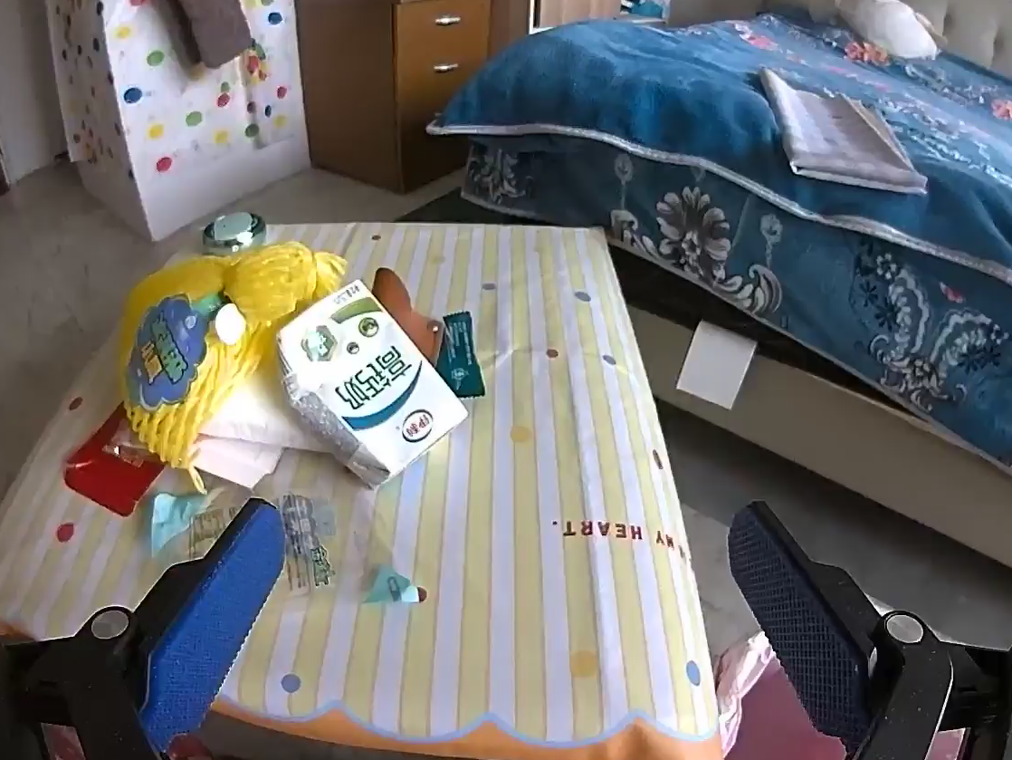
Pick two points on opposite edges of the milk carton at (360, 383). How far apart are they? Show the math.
Real span ≈ 7.9 cm
Edge pixels: (309, 427), (413, 340)
Apparent span = sqrt((413 - 309)^2 + (427 - 340)^2) = 136 px
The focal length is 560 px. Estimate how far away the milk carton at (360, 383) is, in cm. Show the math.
Distance from the camera = focal length * real span / apparent span = 560 * 7.9 / 136 = 32.5 cm
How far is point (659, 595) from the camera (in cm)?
27.7
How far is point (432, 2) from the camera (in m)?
1.271
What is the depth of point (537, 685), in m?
0.231
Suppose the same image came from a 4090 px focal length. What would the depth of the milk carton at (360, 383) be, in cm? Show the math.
Distance from the camera = focal length * real span / apparent span = 4090 * 7.9 / 136 = 237.6 cm
